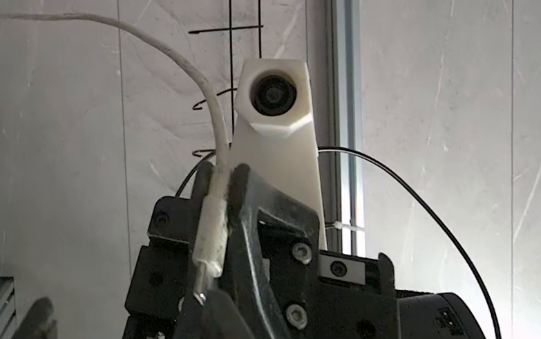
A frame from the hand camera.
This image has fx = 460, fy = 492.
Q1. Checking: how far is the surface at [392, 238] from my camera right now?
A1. Approximately 72.9 centimeters.

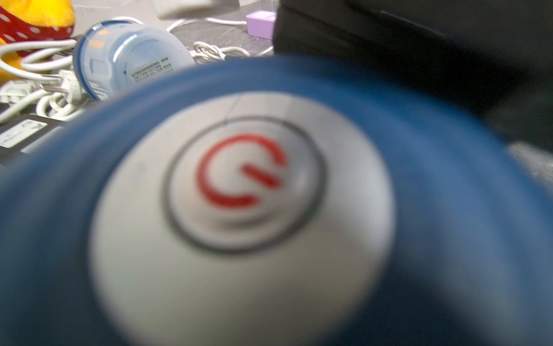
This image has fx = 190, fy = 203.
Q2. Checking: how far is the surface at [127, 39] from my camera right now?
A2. Approximately 15.6 centimeters.

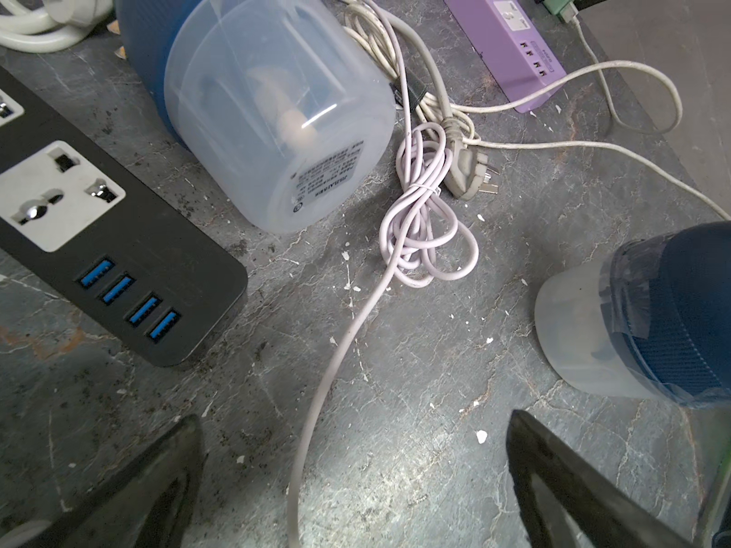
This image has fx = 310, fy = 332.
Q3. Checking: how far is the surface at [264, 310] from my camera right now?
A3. Approximately 16.0 centimeters.

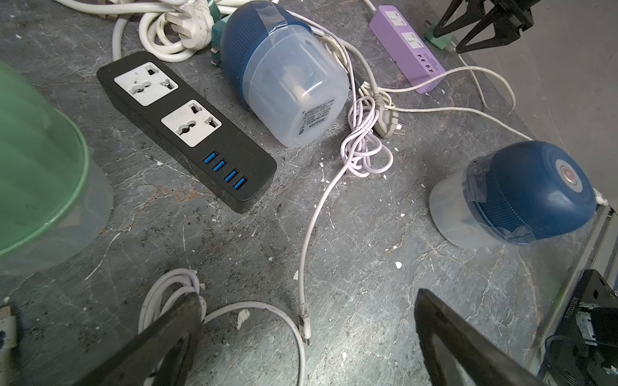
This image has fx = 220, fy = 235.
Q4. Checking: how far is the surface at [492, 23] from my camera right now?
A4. Approximately 34.6 centimeters.

